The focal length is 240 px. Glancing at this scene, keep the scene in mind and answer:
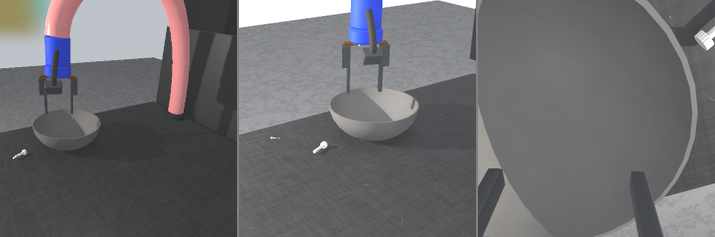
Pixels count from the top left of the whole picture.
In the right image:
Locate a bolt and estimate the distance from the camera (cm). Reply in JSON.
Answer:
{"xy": [707, 37], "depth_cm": 17.6}

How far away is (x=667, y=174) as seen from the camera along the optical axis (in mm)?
169

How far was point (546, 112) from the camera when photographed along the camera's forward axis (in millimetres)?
208

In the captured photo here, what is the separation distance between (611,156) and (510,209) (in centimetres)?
9.6

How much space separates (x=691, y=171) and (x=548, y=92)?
0.163 metres

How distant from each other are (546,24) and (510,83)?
5.7cm

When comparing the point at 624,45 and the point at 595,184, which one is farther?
the point at 595,184

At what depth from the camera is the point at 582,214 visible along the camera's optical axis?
0.204 m

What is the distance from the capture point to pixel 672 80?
0.151 metres

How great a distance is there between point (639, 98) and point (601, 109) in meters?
0.037

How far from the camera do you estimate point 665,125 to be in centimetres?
17.3

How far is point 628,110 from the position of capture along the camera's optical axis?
0.197m

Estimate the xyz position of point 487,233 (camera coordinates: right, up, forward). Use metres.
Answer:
(-0.083, -0.087, 0.184)

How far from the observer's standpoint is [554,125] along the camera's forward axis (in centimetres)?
21.4

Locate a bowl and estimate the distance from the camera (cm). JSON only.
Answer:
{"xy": [557, 111], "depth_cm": 20.8}

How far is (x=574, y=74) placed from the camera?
0.636 ft

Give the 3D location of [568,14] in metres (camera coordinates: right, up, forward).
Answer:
(-0.019, 0.068, 0.159)
